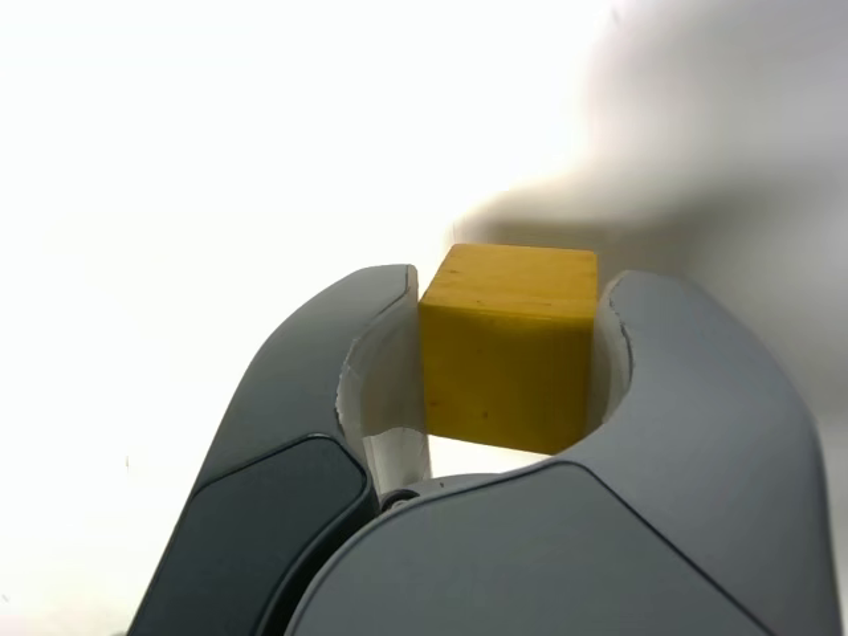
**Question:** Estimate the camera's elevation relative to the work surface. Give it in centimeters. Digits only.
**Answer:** 18

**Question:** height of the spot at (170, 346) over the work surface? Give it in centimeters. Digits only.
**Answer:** 0

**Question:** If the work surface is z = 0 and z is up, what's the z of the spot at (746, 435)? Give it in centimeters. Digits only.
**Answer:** 12

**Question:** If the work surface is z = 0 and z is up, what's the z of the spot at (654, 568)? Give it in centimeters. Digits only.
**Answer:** 14

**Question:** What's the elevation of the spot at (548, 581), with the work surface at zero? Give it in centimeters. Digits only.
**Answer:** 14

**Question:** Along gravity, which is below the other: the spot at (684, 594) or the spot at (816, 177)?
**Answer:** spot at (816, 177)

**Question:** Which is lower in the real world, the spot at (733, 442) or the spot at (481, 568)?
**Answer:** spot at (733, 442)

